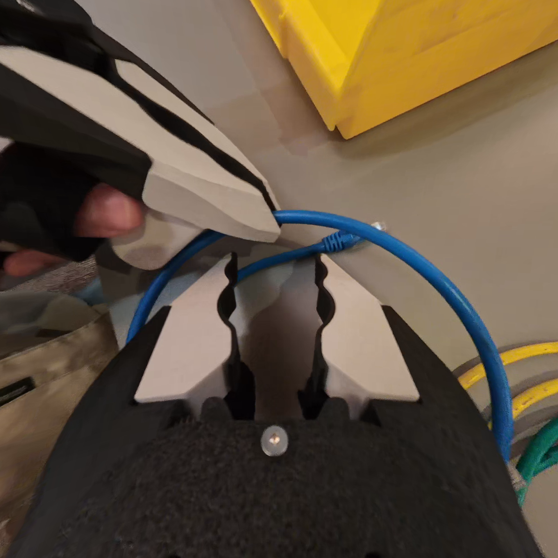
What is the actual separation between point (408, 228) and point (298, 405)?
0.436ft

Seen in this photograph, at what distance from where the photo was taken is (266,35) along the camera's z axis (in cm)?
18.7

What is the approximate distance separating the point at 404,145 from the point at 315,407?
18.4 cm

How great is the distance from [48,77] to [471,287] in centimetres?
20.7

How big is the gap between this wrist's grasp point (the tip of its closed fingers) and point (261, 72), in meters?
0.149

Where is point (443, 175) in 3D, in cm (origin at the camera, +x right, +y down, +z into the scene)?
(11.1, -7.0, 15.8)

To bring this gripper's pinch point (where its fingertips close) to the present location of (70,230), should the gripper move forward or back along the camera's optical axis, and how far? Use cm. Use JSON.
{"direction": "back", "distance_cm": 7.5}

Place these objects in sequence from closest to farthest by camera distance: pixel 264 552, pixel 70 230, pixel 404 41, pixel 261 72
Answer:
1. pixel 264 552
2. pixel 70 230
3. pixel 404 41
4. pixel 261 72

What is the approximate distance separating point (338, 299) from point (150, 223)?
0.261 ft

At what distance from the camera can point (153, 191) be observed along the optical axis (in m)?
0.073

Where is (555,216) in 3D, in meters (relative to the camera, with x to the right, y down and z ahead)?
(0.175, -0.039, 0.148)

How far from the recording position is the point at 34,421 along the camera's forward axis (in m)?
0.136

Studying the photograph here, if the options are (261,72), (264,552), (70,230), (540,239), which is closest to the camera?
(264,552)

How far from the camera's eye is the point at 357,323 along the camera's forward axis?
0.084 m

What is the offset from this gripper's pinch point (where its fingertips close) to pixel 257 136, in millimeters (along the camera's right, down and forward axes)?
(-15, -90, 21)

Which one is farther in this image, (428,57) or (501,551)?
(428,57)

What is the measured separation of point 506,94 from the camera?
6.43 inches

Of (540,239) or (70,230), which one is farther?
(540,239)

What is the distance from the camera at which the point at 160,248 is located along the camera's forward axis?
0.323 ft

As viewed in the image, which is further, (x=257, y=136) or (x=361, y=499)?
(x=257, y=136)

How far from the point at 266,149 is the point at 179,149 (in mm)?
109

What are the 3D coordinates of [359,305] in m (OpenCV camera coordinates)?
(0.032, 0.010, 0.092)

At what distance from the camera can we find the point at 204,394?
6.6 cm

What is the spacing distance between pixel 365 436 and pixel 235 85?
0.232 m

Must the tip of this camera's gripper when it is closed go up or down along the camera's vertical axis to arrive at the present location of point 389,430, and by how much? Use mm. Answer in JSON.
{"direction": "down", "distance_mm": 50}

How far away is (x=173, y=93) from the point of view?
0.354 feet

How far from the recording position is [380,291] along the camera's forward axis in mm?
150
